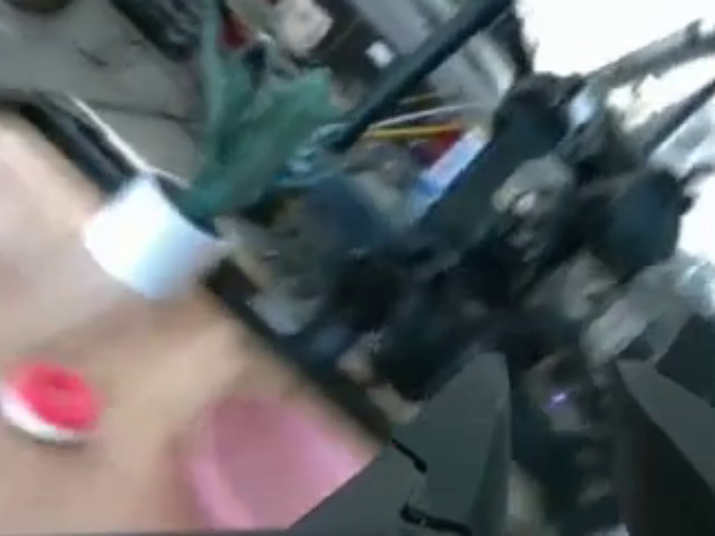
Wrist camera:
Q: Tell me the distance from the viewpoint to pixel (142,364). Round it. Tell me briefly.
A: 43 cm or so.
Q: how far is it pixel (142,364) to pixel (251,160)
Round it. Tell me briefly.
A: Best guess: 18 cm.
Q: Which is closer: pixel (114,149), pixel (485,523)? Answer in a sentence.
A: Pixel (485,523) is in front.
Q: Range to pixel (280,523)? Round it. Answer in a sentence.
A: The camera is 42 cm from pixel (280,523).
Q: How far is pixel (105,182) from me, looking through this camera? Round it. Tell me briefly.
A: Looks like 58 cm.
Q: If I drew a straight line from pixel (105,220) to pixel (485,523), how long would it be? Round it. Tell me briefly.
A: About 48 cm apart.
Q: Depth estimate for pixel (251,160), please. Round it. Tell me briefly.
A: Roughly 55 cm from the viewpoint.
